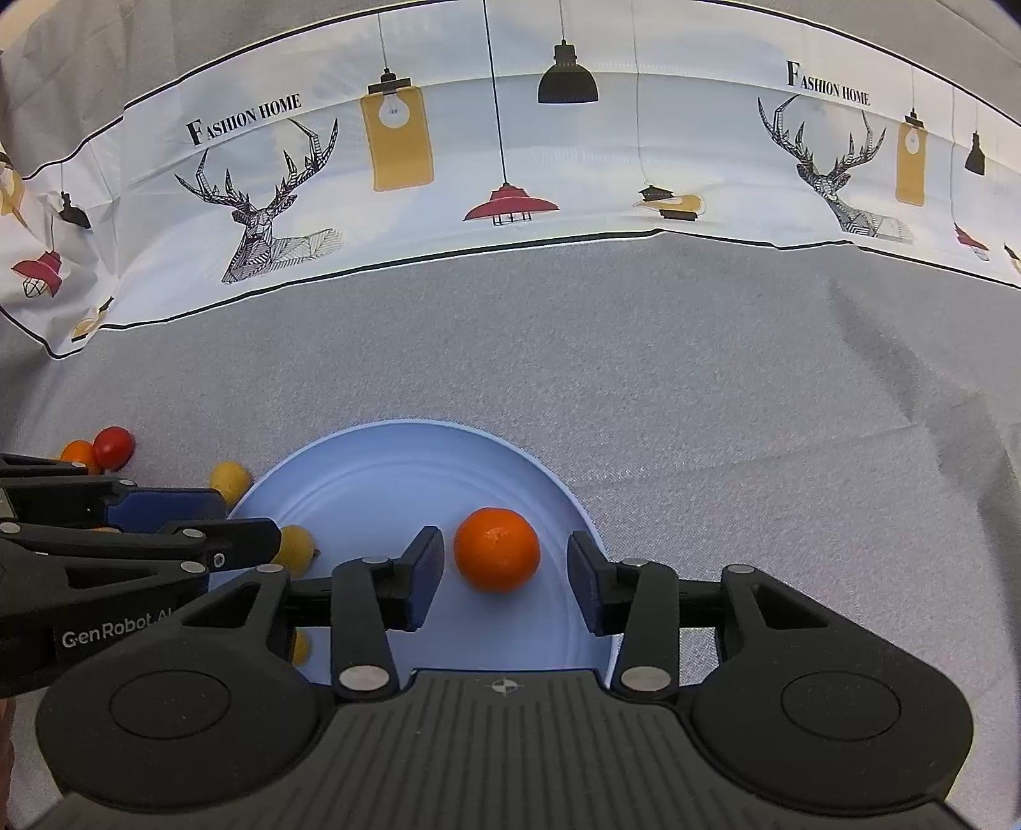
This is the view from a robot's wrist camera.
Input: Which is farther from the spot the photo was taken from, the light blue plate or the orange fruit at [494, 543]?
Output: light blue plate
Input: gripper aperture needed for the orange fruit at [494, 543] (millimetres)? Leave out the unit.
Output: 38
Input: Work out how far the yellow fruit at [228, 477] is from the light blue plate at [367, 485]. Measure in millimetres. Leave out the unit.
Output: 88
